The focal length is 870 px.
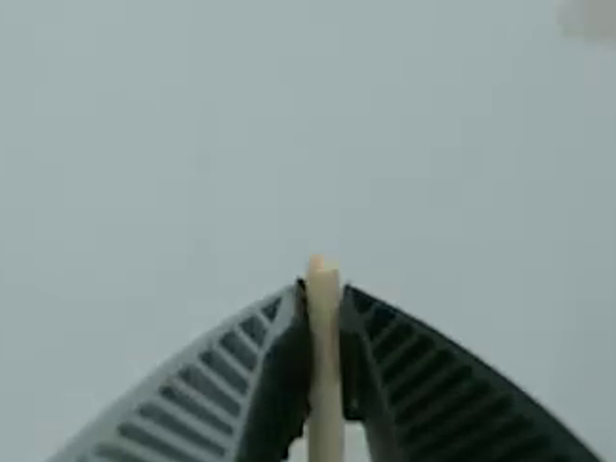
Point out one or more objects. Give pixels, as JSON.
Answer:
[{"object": "single chopstick", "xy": [323, 453]}]

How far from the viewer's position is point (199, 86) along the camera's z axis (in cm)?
36.3

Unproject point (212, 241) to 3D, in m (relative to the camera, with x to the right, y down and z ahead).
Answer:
(-0.043, 0.004, 0.402)

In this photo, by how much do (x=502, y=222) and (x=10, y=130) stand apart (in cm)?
22.1

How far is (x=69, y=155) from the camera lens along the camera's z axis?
14.70 inches

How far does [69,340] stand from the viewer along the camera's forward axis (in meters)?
0.42

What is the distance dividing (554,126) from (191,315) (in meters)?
0.19

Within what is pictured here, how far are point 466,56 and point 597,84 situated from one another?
63 millimetres

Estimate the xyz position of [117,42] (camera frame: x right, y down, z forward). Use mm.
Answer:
(-76, -75, 349)

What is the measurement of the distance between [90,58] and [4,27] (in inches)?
1.30

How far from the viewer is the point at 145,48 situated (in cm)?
35.2

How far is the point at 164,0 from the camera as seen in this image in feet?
1.12

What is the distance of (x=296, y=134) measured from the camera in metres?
0.38

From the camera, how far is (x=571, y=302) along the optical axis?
434mm

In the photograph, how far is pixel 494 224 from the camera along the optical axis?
0.41m
